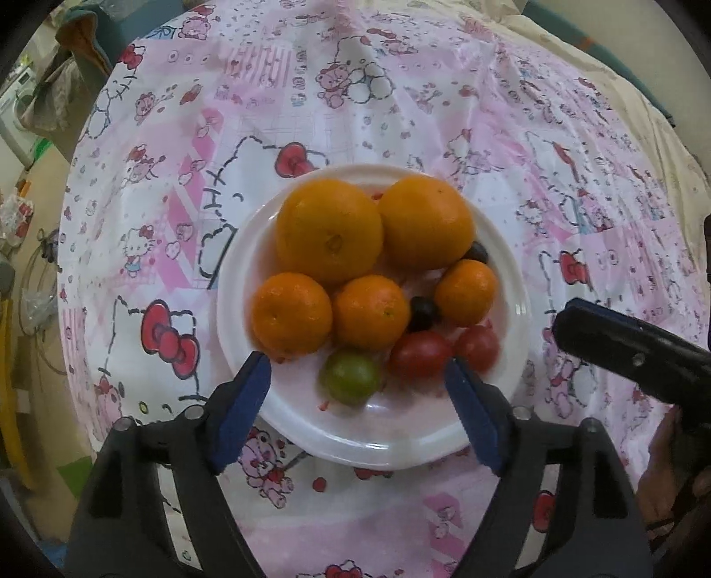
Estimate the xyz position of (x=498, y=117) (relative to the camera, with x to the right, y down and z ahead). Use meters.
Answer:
(0.175, -0.208, 0.259)

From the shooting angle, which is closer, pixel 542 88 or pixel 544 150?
pixel 544 150

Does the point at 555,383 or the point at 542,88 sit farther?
the point at 542,88

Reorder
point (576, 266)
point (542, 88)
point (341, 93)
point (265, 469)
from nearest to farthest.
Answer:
point (265, 469) < point (576, 266) < point (341, 93) < point (542, 88)

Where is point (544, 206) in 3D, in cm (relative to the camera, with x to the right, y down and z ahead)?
(17.9, -7.5, 20.9)

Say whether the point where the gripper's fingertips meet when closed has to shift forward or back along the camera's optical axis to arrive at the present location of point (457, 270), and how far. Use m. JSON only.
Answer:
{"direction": "forward", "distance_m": 0.025}

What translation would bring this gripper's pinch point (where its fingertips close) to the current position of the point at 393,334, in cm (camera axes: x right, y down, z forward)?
(1.9, -0.9, 1.1)

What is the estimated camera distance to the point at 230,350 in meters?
0.13

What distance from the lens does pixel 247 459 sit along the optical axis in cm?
12.4

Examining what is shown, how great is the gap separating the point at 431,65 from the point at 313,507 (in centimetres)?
46.9

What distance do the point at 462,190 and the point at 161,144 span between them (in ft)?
0.88

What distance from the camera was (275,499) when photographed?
120mm

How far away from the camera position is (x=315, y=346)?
0.14m

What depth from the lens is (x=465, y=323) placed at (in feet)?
0.52

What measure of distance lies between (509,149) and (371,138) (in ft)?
0.50

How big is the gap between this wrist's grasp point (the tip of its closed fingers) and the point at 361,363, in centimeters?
1.2

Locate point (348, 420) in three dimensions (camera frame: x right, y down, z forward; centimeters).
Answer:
(-0.5, 7.5, 13.8)

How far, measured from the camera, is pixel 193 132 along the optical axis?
178mm

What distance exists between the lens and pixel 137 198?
14.7 centimetres

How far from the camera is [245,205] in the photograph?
0.585 ft

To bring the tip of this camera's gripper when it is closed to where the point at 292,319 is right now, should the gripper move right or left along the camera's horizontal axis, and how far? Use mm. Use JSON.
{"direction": "left", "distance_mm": 31}

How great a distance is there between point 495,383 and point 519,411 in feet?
0.28

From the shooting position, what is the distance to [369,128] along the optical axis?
0.708ft

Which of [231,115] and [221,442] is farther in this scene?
[231,115]

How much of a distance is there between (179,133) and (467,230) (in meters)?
0.24

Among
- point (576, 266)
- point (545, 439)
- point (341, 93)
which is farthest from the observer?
point (341, 93)

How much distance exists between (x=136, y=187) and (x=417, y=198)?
20.7 cm
